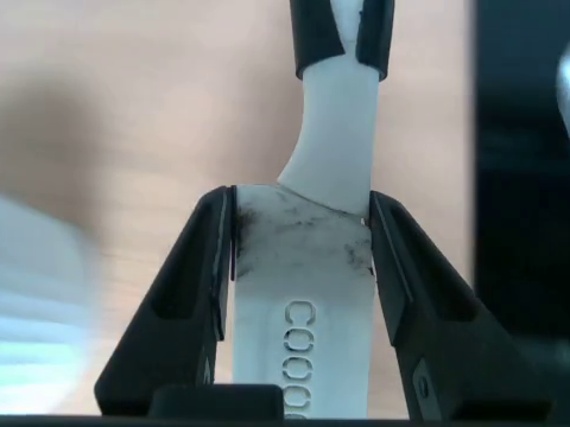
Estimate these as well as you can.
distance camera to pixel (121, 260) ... 0.341 m
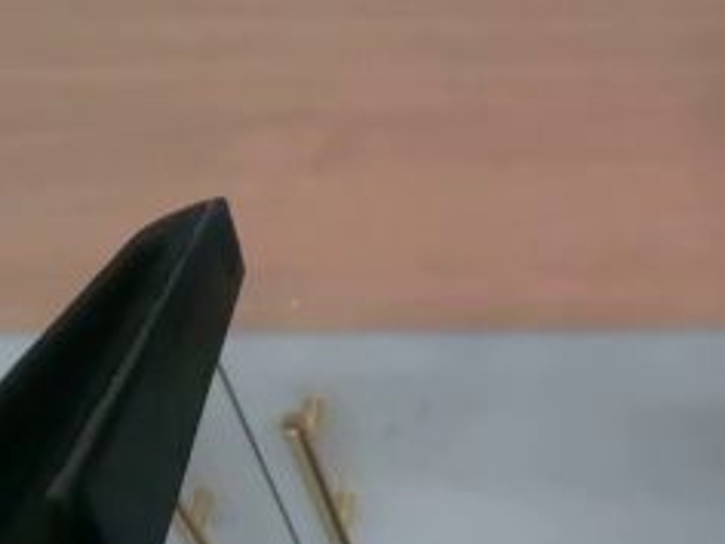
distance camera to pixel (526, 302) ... 0.407 m
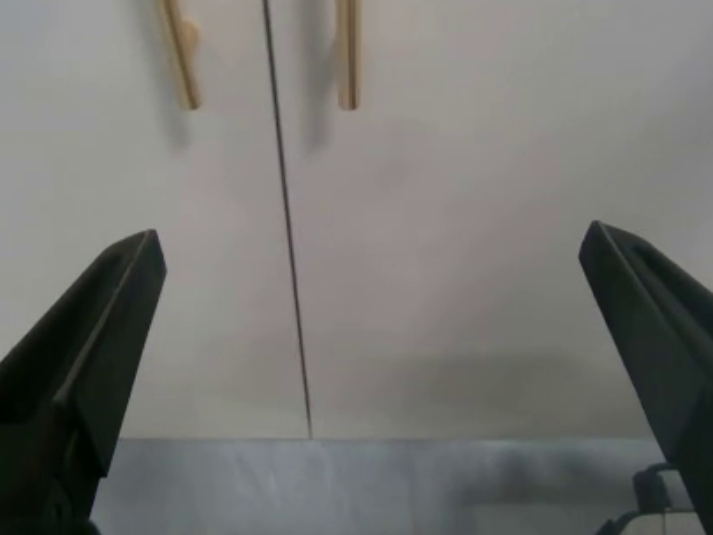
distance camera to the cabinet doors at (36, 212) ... 0.369 m
